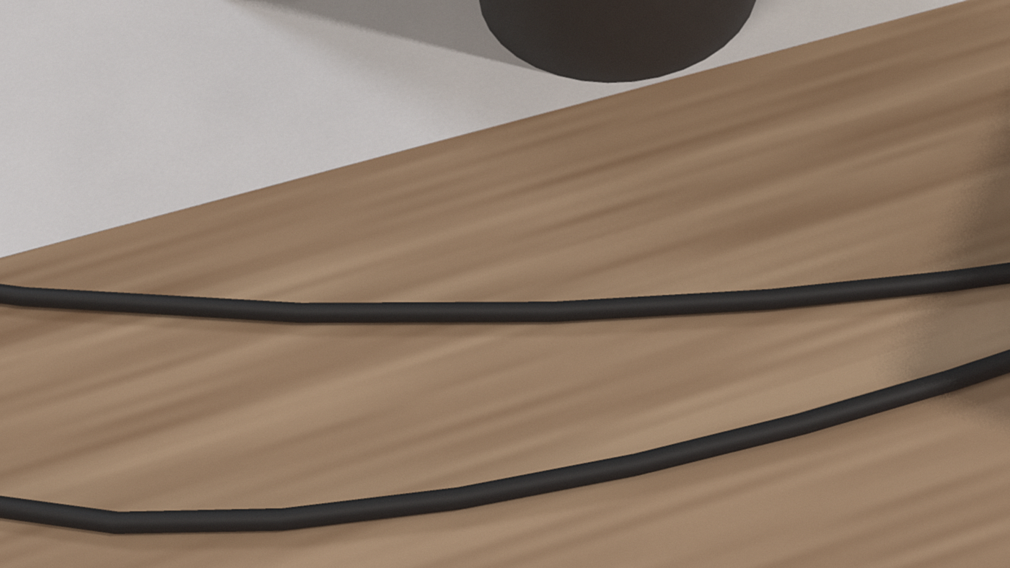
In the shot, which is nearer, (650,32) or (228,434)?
(228,434)

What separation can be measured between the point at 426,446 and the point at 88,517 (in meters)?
0.06

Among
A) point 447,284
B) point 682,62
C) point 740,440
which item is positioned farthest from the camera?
point 682,62

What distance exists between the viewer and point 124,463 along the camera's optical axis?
21.7cm

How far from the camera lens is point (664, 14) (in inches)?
9.62

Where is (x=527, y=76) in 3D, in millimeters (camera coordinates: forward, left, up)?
(261, -5, 42)

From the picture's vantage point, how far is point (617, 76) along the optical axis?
0.841 ft

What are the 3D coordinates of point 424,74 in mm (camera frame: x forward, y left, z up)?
(264, 17, 43)

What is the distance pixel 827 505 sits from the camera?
0.658 ft

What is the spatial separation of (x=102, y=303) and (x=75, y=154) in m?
0.04

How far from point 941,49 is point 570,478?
0.12m

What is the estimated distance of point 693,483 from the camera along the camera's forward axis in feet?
0.67

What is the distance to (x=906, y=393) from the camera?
0.21 m

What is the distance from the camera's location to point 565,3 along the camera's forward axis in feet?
0.80

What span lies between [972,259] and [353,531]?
11.7 cm

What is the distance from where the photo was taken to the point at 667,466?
0.670 feet

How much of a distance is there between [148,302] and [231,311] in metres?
0.02

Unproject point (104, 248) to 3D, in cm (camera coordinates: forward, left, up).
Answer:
(24.5, 7.7, 0.7)

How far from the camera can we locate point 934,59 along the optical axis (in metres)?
0.25

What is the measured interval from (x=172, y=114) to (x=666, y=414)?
0.12 meters

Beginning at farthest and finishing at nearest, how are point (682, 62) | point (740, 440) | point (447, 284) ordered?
point (682, 62) → point (447, 284) → point (740, 440)

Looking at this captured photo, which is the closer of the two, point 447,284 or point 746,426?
point 746,426
